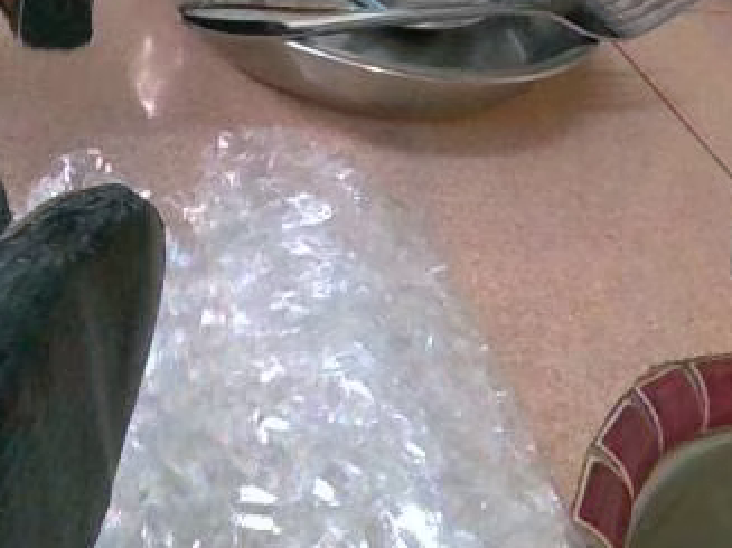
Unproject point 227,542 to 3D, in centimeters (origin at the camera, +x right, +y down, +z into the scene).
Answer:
(-1.9, 3.6, 12.7)

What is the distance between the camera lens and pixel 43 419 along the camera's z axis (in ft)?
0.232

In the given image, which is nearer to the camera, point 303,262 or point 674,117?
point 303,262

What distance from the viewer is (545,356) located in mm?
220

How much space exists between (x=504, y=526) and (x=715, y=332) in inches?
5.30

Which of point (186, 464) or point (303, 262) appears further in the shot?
point (303, 262)

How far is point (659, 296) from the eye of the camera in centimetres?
24.6

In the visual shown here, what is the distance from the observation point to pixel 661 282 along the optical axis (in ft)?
0.822

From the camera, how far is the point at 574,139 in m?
0.292

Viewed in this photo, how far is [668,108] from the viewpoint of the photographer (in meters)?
0.321

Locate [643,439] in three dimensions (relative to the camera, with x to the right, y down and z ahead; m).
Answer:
(0.066, 0.039, 0.214)

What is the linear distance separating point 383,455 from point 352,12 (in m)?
0.155

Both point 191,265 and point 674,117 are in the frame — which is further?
point 674,117

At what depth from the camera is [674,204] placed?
0.279 m

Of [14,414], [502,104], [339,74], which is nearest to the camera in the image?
[14,414]

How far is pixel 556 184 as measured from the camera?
27.1 centimetres

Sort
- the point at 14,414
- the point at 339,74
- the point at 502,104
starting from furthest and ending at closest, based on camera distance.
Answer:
the point at 502,104
the point at 339,74
the point at 14,414

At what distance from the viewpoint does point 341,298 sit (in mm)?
158

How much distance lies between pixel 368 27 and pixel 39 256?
0.193 meters

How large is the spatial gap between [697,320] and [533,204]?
0.056 metres

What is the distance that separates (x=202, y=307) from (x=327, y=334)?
0.073ft

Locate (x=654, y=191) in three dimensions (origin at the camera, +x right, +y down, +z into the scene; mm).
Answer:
(92, -26, 281)

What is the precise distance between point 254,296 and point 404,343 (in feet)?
0.090
